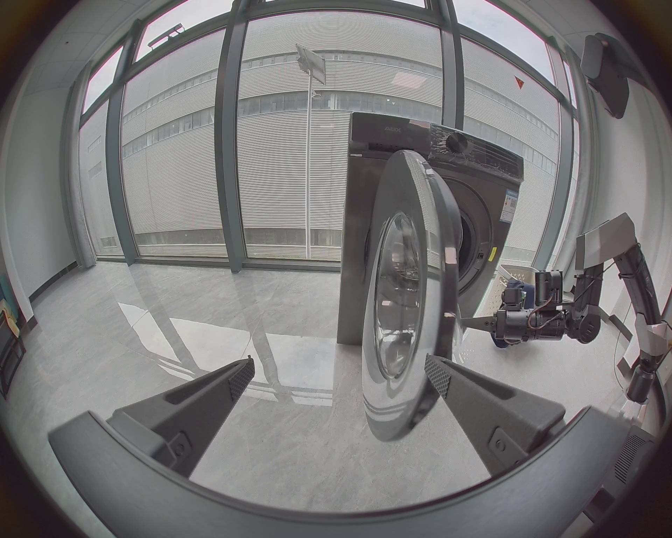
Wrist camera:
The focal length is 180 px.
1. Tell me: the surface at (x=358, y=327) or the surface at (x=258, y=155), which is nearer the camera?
The surface at (x=358, y=327).
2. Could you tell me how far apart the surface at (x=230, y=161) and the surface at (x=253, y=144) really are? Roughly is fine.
About 20 cm.
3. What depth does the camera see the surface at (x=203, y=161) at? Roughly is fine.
About 102 cm.
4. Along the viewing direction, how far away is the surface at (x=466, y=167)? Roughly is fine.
About 40 cm.
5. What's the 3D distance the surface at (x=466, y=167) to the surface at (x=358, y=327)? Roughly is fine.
About 66 cm.
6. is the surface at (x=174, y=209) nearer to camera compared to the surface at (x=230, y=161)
No.
